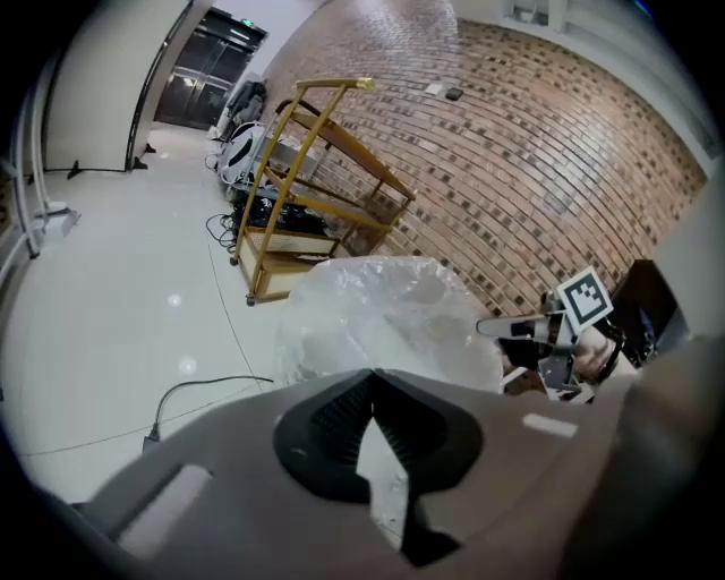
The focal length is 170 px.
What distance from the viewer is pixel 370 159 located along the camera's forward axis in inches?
18.31

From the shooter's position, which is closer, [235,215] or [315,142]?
[235,215]

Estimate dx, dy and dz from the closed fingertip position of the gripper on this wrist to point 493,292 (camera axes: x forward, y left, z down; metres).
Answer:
(0.621, -0.616, -0.028)

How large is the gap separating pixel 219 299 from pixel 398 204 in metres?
1.000

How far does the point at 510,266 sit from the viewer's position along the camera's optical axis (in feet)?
2.208

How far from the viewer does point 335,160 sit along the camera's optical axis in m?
1.142

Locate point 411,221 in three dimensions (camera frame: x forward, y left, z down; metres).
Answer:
(0.911, -0.254, -0.374)

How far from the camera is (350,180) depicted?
1.095 metres

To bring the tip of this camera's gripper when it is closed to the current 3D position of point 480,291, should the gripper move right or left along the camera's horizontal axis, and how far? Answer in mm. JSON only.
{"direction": "right", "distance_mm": 563}

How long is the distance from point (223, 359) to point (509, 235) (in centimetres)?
122.5

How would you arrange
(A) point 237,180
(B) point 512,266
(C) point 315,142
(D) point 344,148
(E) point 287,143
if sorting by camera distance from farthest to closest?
1. (C) point 315,142
2. (E) point 287,143
3. (A) point 237,180
4. (B) point 512,266
5. (D) point 344,148

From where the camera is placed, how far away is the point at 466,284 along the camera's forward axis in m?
0.798

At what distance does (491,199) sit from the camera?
0.675m

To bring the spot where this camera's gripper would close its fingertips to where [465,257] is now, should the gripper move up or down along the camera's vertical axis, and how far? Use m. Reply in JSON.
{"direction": "up", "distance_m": 0.205}

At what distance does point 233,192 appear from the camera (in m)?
0.923

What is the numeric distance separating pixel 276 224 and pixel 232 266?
44.8 cm

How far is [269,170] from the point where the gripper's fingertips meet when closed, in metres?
0.668

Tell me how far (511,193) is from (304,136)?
181.9 centimetres

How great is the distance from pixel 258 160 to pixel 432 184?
1.099 metres

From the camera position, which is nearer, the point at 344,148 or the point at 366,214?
the point at 344,148

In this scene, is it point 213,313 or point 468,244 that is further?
point 468,244

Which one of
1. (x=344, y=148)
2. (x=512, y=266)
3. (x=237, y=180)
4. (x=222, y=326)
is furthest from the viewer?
(x=237, y=180)

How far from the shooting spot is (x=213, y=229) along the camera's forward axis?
726 mm

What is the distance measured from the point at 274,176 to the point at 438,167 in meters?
0.822

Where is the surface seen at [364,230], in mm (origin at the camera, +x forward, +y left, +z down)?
(1084, 16, -375)

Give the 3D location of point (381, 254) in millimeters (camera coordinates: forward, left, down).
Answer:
(1039, -90, -207)

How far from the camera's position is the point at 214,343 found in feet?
1.355
